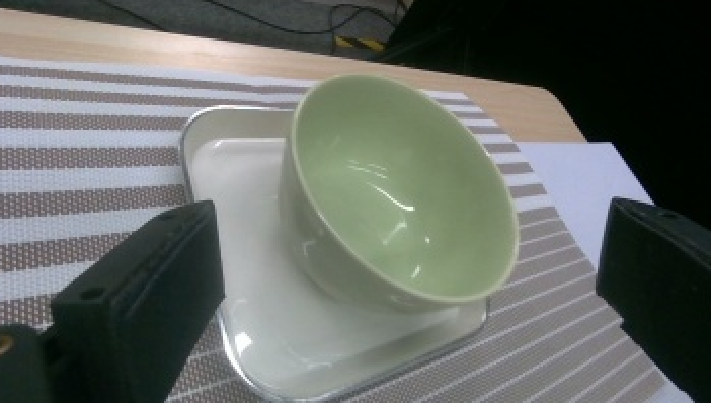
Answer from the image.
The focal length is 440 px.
Query: Which one is farther, camera-wise: the spot at [1, 203] or the spot at [649, 138]?
A: the spot at [649, 138] B: the spot at [1, 203]
Result: A
Query: Find the depth of the spot at [195, 181].
A: 221 millimetres B: 917 millimetres C: 109 millimetres D: 451 millimetres
Result: A
Query: For this image, determine the depth of the spot at [347, 229].
A: 805 millimetres B: 370 millimetres C: 251 millimetres D: 546 millimetres
Result: C
Query: Is the spot at [361, 138] less than 600 millimetres away from where the picture was taken?
A: Yes B: No
Result: A
